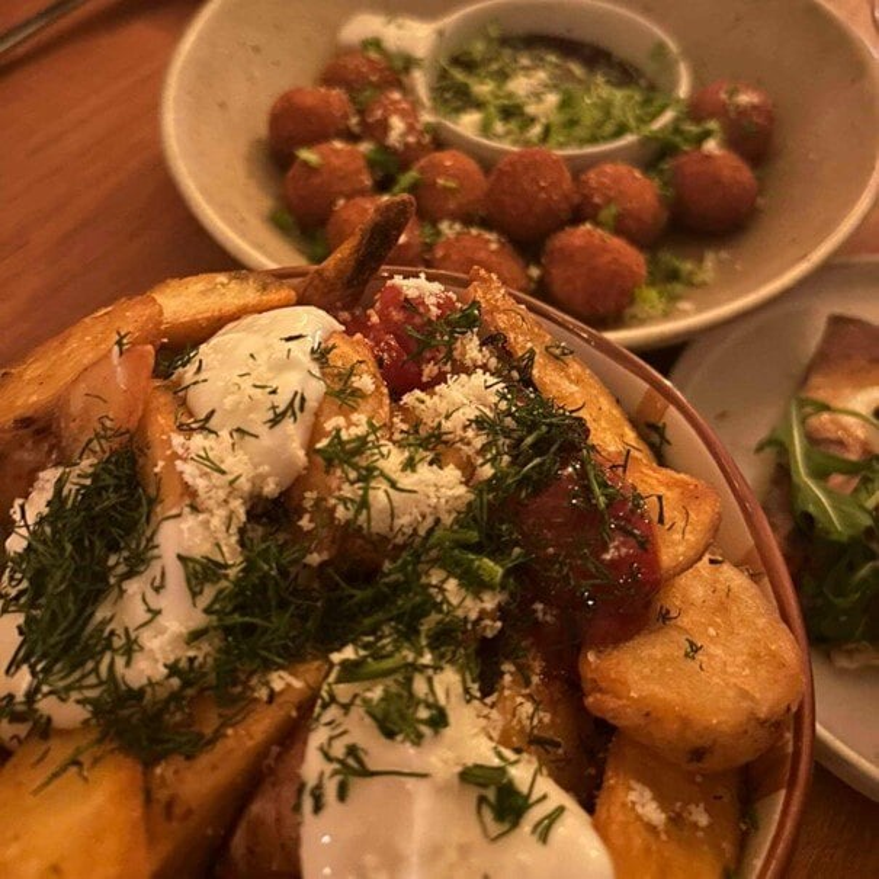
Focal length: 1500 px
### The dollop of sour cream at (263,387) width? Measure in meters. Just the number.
0.038

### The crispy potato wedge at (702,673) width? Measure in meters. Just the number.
0.040

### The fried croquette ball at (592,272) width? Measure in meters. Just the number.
0.028

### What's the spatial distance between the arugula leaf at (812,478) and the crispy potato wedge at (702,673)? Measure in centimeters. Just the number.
13.9

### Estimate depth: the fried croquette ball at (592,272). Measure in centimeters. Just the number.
46.2

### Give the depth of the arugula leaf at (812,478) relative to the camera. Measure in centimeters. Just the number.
42.3

